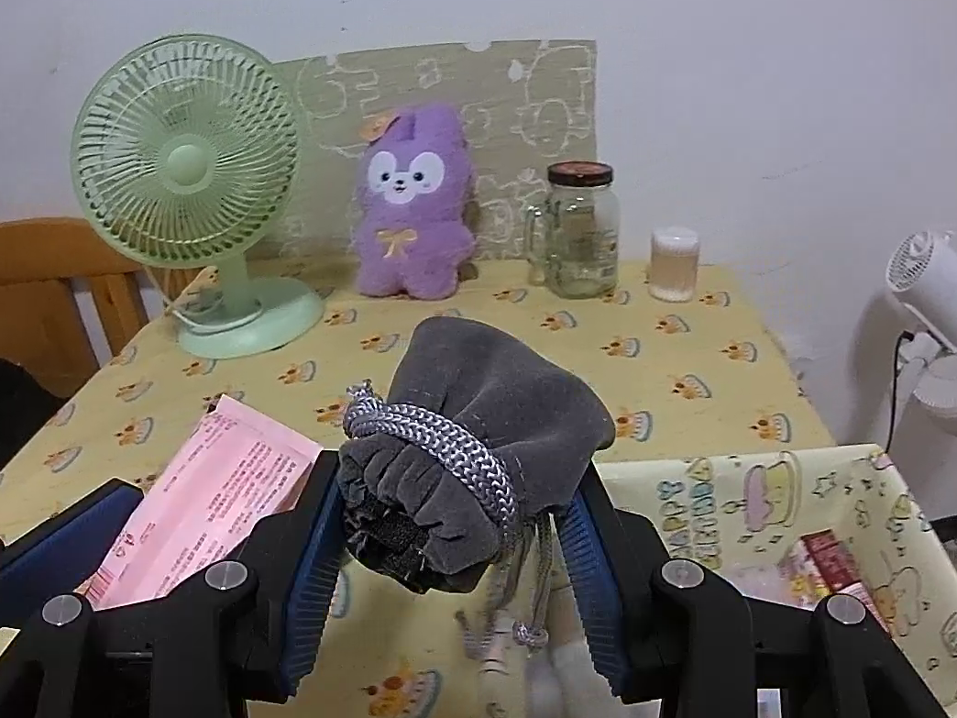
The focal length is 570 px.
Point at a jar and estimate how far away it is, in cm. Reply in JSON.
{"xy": [571, 233], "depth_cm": 58.2}
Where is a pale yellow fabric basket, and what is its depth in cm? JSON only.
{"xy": [723, 510], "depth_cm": 23.4}
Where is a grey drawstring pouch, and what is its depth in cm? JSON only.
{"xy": [438, 497], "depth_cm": 9.2}
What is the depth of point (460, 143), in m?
0.621
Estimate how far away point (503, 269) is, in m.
0.697
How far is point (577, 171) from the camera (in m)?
0.563
